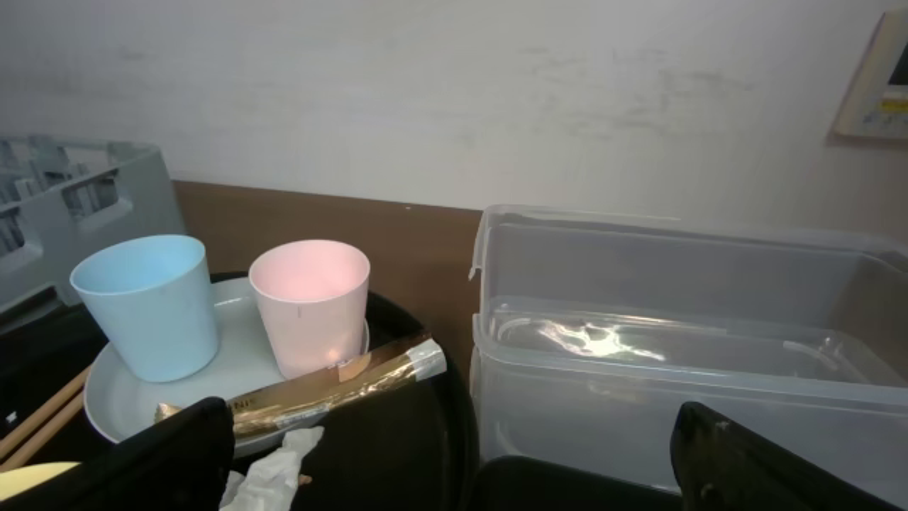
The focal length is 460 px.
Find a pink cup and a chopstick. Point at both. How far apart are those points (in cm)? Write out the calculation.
Pink cup: at (309, 274), depth ≈ 33.3 cm
Chopstick: at (61, 399), depth ≈ 30.4 cm
Offset across the image ≈ 17.8 cm
Depth offset = 33.3 − 30.4 = 2.9 cm
Distance = √(offset across the image² + depth offset²) = √(17.8² + 2.9²) = 18.0 cm
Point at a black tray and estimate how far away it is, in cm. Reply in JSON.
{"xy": [395, 454], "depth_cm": 28.1}
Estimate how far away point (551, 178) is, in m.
0.593
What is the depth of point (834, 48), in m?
0.479
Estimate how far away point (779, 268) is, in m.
0.374
